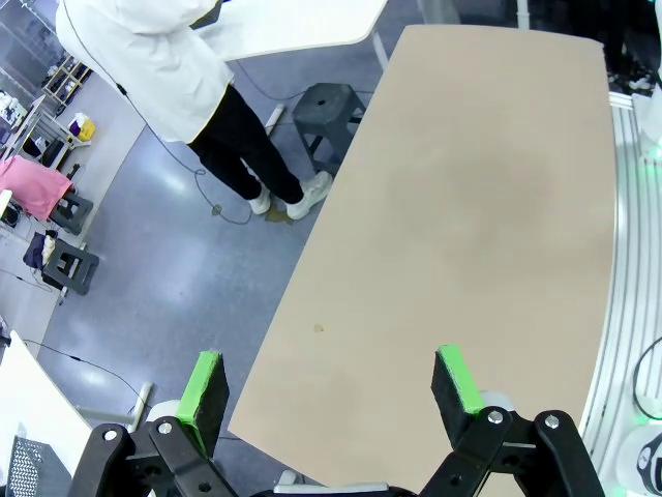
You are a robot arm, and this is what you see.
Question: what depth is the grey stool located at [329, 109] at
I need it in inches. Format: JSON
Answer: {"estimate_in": 65}

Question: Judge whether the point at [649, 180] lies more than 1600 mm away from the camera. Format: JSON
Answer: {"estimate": false}

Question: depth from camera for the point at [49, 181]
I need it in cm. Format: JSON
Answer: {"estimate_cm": 254}

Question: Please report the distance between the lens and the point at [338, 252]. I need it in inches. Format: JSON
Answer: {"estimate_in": 30}

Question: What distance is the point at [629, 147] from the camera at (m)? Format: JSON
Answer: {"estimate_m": 0.72}

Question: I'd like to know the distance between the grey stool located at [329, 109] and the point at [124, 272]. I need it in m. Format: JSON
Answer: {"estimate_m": 1.83}

